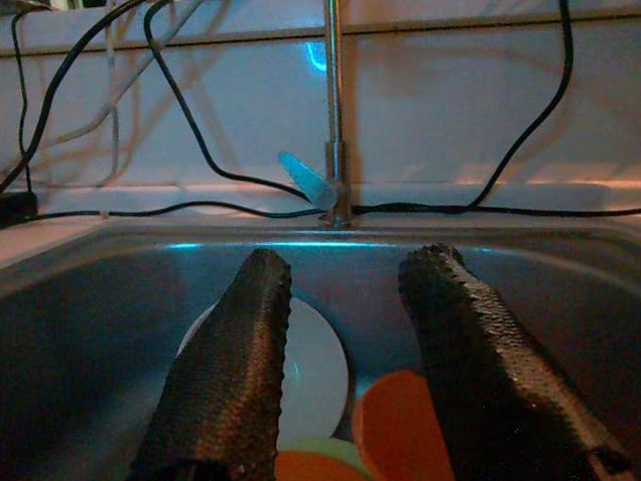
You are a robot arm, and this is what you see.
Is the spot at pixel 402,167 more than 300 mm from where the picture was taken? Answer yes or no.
yes
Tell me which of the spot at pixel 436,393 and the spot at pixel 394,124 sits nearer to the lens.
the spot at pixel 436,393
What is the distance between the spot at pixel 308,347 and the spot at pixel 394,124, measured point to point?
251 mm
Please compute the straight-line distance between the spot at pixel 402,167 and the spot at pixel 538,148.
140 mm
